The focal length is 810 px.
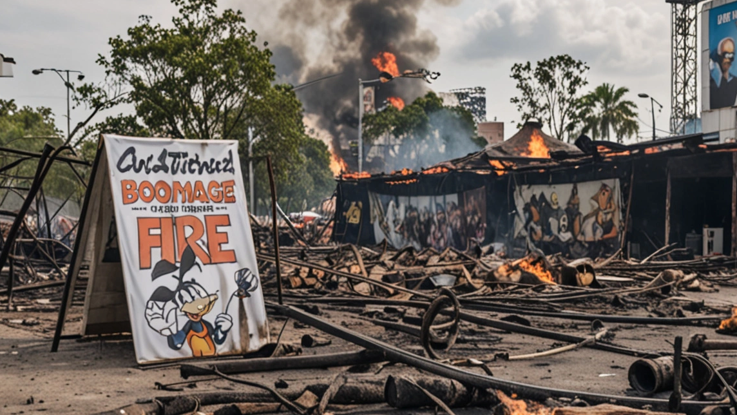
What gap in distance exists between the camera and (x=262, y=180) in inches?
2889

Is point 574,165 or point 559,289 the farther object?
point 574,165

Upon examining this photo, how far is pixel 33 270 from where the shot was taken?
17.2m

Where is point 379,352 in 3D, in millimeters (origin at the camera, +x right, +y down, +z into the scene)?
(97, 1317, 7378)

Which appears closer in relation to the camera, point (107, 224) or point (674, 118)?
point (107, 224)

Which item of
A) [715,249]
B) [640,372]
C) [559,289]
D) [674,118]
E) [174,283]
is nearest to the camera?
[640,372]

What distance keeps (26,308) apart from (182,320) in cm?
689

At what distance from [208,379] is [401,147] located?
238 ft

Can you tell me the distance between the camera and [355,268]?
17.8 meters

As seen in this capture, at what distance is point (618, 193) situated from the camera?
2686 centimetres

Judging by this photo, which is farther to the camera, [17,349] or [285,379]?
[17,349]

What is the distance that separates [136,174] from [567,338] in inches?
206

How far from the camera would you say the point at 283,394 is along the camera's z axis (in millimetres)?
6470

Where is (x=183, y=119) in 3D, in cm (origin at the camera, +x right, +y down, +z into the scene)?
(-831, -395, 3674)

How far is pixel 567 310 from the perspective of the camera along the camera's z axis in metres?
13.4

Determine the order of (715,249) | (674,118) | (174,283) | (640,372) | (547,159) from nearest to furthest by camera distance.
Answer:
(640,372) → (174,283) → (715,249) → (547,159) → (674,118)

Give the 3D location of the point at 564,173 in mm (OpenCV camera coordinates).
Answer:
(7233, -1271, 29903)

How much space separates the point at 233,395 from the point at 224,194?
3.17 meters

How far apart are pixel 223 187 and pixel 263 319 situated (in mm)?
1534

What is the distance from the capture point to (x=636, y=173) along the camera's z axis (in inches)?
1044

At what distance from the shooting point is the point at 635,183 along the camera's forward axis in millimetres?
27367

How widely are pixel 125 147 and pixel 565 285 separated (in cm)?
1009

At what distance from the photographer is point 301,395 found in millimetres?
6425
